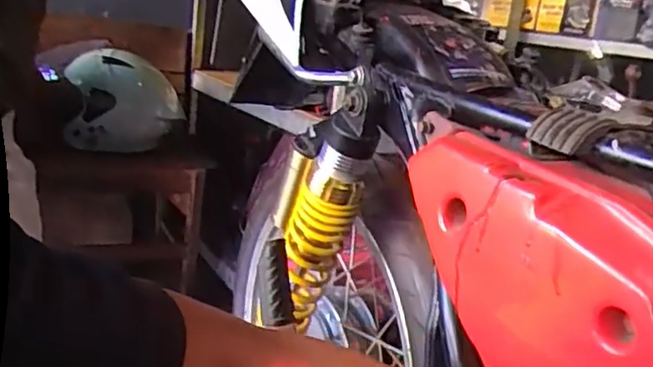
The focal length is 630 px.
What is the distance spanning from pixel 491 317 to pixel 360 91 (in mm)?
241

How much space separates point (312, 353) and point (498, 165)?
0.629 feet

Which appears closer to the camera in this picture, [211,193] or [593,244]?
[593,244]

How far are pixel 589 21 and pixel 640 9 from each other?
84 millimetres

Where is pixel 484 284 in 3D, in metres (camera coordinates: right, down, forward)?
(0.110, 0.070, 0.440)

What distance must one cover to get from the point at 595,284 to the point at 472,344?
0.123 metres

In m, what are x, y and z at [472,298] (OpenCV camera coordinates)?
(0.104, 0.082, 0.453)

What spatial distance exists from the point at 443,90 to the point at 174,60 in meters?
1.362

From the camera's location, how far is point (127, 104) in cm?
149.6

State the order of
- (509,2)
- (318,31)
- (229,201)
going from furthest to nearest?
1. (229,201)
2. (509,2)
3. (318,31)

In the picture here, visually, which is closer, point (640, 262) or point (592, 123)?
point (640, 262)

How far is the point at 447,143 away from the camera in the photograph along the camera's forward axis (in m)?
0.482

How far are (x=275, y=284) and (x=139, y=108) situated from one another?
1.020m

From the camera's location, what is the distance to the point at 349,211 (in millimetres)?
630

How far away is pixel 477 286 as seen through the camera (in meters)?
0.446

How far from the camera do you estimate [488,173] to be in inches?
17.19

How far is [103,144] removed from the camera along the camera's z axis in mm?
1522

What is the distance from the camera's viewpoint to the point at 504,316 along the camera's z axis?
1.415ft

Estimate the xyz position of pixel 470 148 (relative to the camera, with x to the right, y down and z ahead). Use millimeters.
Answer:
(107, -26, 470)

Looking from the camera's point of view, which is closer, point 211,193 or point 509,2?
point 509,2

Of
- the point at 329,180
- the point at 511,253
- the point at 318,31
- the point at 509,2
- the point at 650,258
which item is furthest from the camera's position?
the point at 509,2

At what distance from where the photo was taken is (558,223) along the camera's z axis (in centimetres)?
39.2

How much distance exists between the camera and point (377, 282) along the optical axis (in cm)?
82.5
